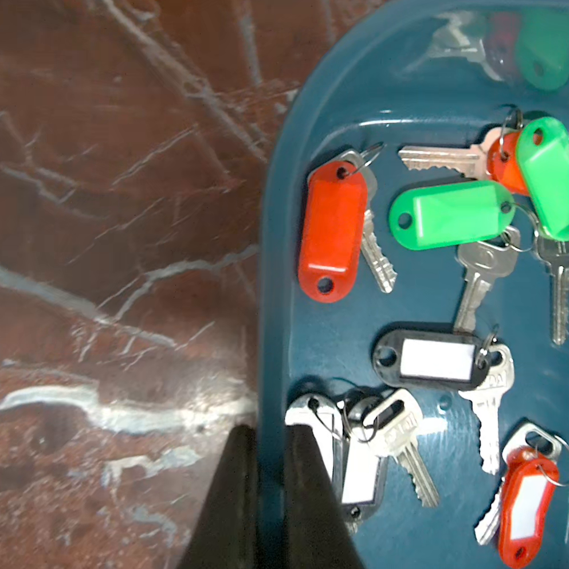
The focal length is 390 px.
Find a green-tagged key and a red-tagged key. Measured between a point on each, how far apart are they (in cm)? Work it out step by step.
Green-tagged key: at (451, 213), depth ≈ 14.5 cm
Red-tagged key: at (337, 201), depth ≈ 13.8 cm
Gap across the image ≈ 4.4 cm
Depth gap = 14.5 - 13.8 = 0.7 cm
Total distance = √(gap across the image² + depth gap²) = √(4.4² + 0.7²) = 4.5 cm
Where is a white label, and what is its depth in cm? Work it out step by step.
Position in the image: (428, 359)
Edge pixels: (400, 357), (472, 362)
Size in the image = √((472 - 400)² + (362 - 357)²) = 72 px
Actual size ≈ 3.0 cm
Distance = focal length × actual size / size in the image = 390 × 3.0 / 72 = 16.2 cm
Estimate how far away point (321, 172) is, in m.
0.138
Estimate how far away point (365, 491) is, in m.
0.151
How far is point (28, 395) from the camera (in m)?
0.140
